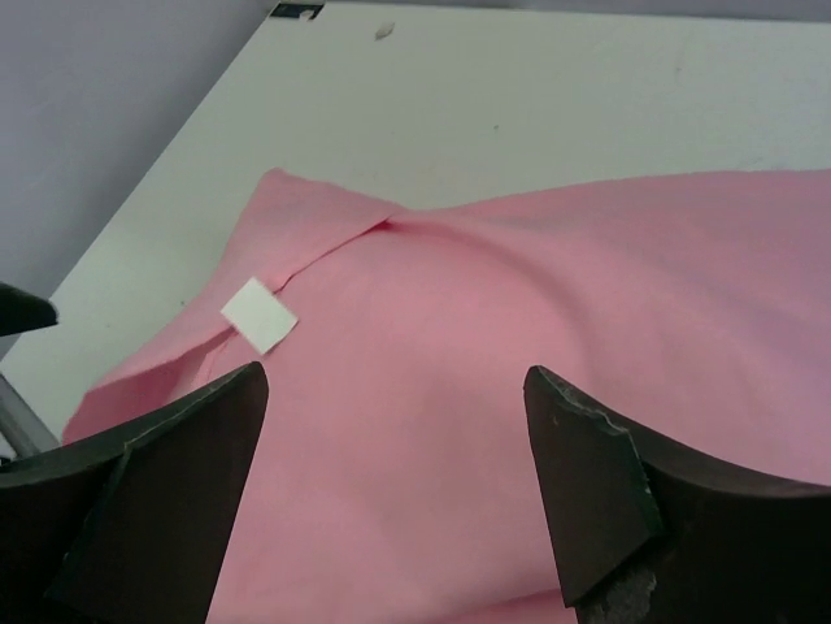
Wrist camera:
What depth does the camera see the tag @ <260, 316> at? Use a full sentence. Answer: Relative to the camera, the tag @ <260, 316> sits at a depth of 30.1 centimeters.
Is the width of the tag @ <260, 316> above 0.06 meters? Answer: No.
